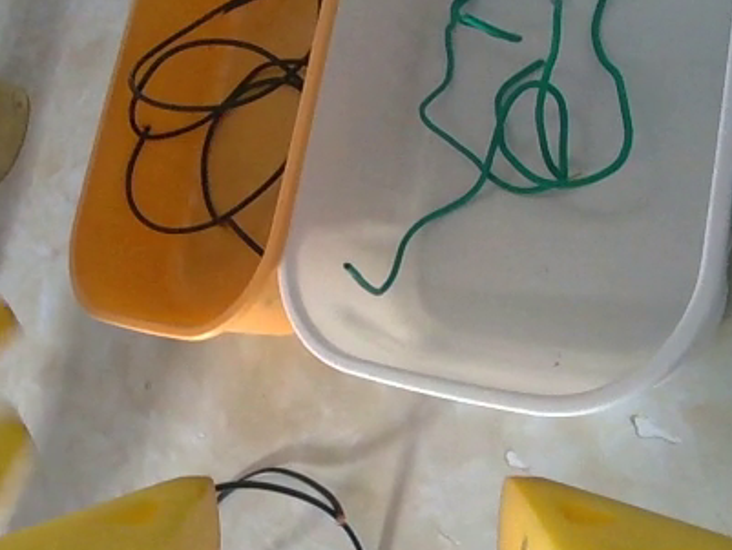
Distance, please: fingertips to the orange tray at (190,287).

33 cm

